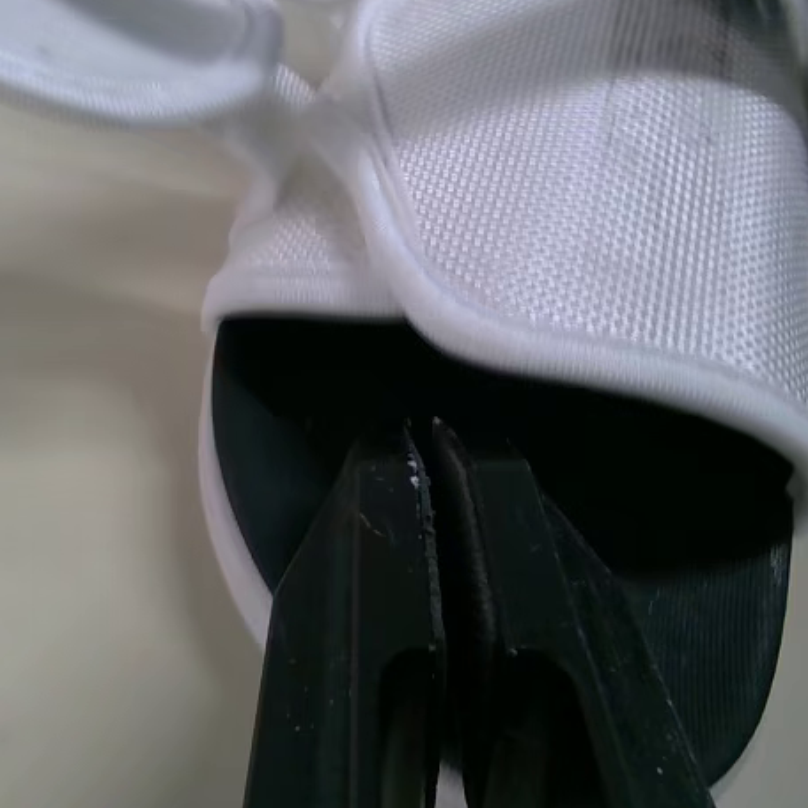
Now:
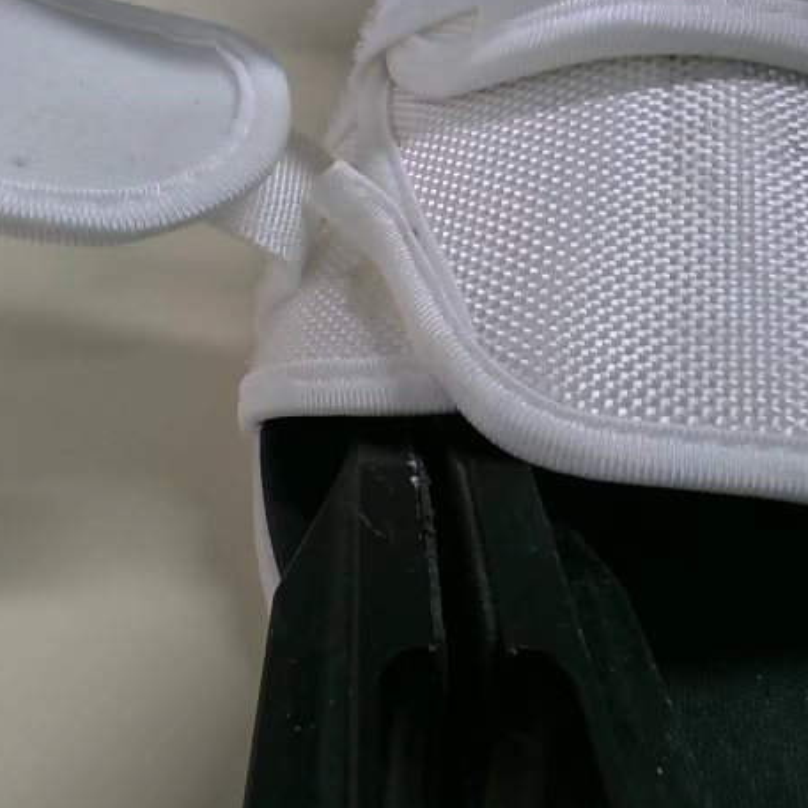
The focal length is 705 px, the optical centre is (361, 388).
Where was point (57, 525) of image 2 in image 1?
out of view
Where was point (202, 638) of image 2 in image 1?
[129, 512]
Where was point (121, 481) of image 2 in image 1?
[62, 375]
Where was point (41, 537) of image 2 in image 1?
out of view
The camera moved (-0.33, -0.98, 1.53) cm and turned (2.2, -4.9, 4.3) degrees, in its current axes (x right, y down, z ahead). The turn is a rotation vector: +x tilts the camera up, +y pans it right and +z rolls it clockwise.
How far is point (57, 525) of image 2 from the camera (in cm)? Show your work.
Match in image 1: out of view, so can't triangulate
Depth by eye ≈ 12.1 cm
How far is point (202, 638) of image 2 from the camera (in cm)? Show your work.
Match in image 1: (129, 512)
Lens distortion: small
With the camera's turn undone = (129, 512) rotated by (-2.2, 4.9, -4.3) degrees = (203, 551)
Shift in y = 551 − 638 = -87 px
Pixels from centre = 551 − 388 = 163 px
Depth = (focal length × move down − pixels from centre × move ahead) ÷ shift = (705 × (-0.98) − 163 × 1.53) ÷ (-87) = (-690.9 − 249.39) ÷ (-87) = -940.29 ÷ (-87) = 10.8 cm
